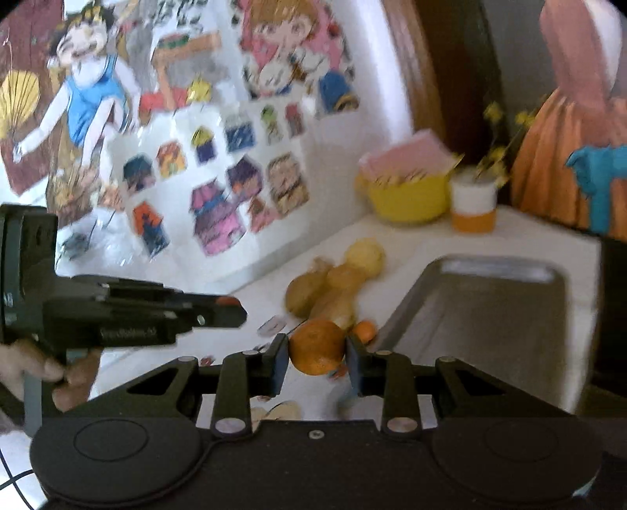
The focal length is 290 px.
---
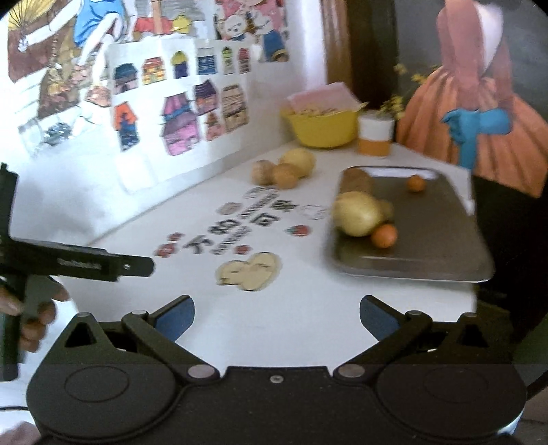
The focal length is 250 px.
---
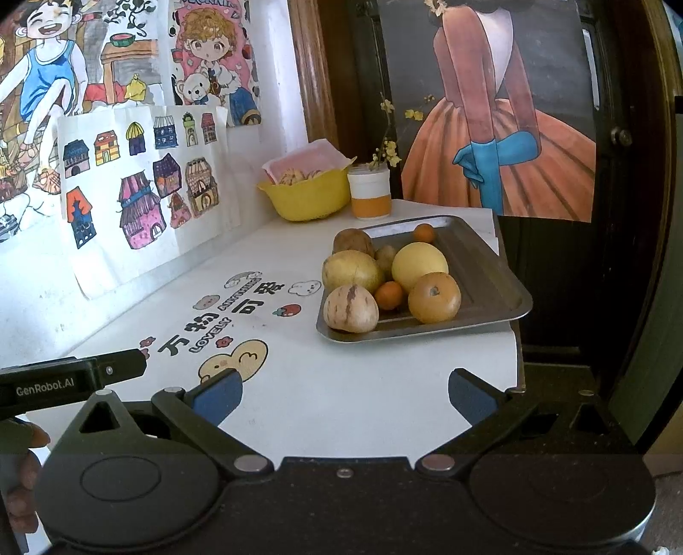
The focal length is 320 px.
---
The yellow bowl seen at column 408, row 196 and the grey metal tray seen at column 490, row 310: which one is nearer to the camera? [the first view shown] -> grey metal tray
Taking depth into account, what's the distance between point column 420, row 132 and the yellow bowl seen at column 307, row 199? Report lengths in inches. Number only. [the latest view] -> 17.5
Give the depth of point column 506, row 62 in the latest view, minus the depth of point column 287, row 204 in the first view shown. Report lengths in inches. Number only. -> 4.2
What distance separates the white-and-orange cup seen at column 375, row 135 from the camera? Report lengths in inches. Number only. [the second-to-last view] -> 20.0
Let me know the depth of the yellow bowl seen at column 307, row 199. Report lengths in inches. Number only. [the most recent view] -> 23.5
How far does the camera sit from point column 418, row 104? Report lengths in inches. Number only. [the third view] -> 30.0
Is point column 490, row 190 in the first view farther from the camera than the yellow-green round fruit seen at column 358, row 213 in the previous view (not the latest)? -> Yes
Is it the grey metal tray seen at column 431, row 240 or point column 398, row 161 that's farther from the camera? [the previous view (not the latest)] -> point column 398, row 161
